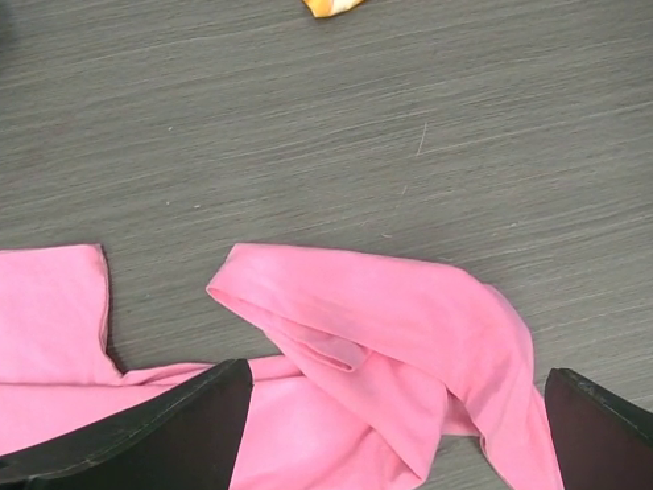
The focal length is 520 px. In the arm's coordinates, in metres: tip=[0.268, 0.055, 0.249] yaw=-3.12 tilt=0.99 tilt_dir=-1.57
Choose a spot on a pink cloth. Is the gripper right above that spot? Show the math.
Pink cloth: at (406, 353)
Going straight down, the gripper lands at: (390, 377)
Gap right in the image ≈ 0.011 m
Gap up in the image ≈ 0.018 m
Image right, in the arm's axes = (cos(yaw), sin(yaw)) = (cos(-3.12), sin(-3.12)) = (-1.000, -0.022)
Image up, in the arm's axes = (-sin(yaw), cos(yaw)) = (0.022, -1.000)
Move = gap right * image right + gap up * image up = 0.011 * (-1.000, -0.022) + 0.018 * (0.022, -1.000) = (-0.011, -0.018) m
Goal = tip + move = (0.268, 0.055) + (-0.011, -0.018) = (0.257, 0.037) m
Length of the move = sqrt((-0.011)^2 + (-0.018)^2) = 0.021 m
Lined up (within 0.02 m)? 0.021 >= 0.02, so no
